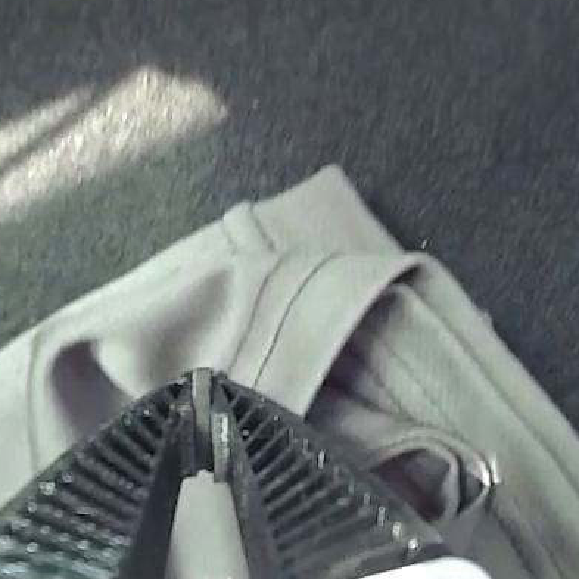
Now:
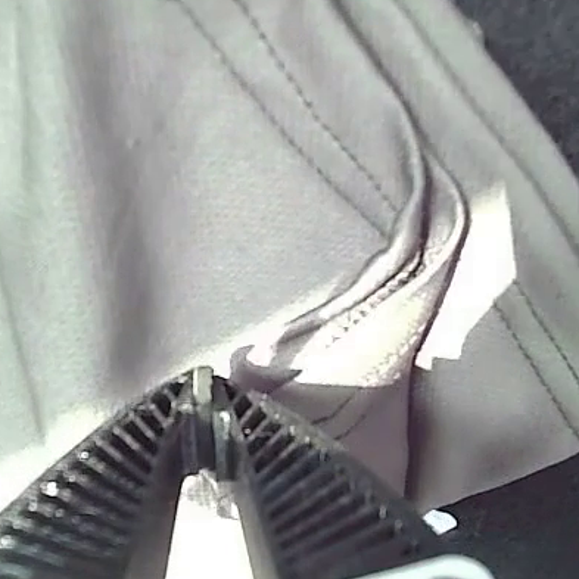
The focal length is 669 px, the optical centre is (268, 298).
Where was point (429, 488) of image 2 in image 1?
out of view
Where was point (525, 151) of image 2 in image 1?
[531, 410]
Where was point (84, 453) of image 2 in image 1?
on the gripper
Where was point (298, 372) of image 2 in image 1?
out of view
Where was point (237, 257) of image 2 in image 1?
hidden
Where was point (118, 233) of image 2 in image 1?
hidden
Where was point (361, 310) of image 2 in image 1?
hidden
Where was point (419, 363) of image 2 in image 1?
out of view
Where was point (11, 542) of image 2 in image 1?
on the gripper
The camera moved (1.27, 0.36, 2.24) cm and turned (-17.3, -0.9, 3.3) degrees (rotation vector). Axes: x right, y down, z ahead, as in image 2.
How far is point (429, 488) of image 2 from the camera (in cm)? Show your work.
In image 1: out of view, so can't triangulate
Depth by eye ≈ 15.1 cm
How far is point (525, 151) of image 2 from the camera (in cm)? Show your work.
In image 1: (531, 410)
Lens distortion: small
With the camera's turn undone = (531, 410) rotated by (17.3, 0.9, -3.3) degrees = (543, 191)
Parallax in y = 191 - 151 = 40 px
Pixels from centre = 191 - 298 = -107 px
Depth = (focal length × move down - pixels from centre × move ahead) / parallax = (669 × 0.36 - (-107) × 2.24) / 40 = (240.84 - (-239.68)) / 40 = 480.52 / 40 = 12.0 cm
